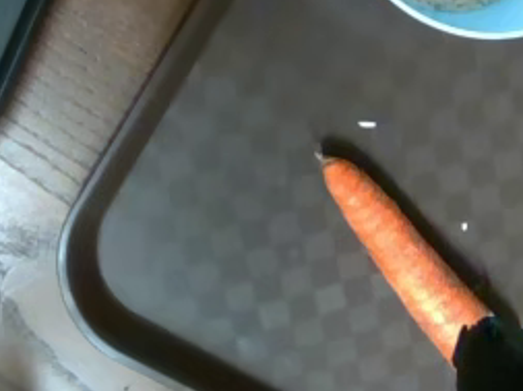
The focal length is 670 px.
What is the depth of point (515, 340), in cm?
8.4
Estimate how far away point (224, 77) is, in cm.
26.8
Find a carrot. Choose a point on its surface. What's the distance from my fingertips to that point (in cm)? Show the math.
Where the fingertips would meet: at (169, 357), depth ≈ 9.5 cm
Carrot: at (443, 305), depth ≈ 26.7 cm
Ahead = object depth − fingertip depth = 26.7 − 9.5 = 17.2 cm
Right of the fingertips ≈ 10.7 cm
Down from the fingertips ≈ 4.0 cm
Distance = √(ahead² + right² + down²) = √(17.2² + 10.7² + 4.0²) = 20.6 cm
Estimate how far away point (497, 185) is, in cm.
28.5
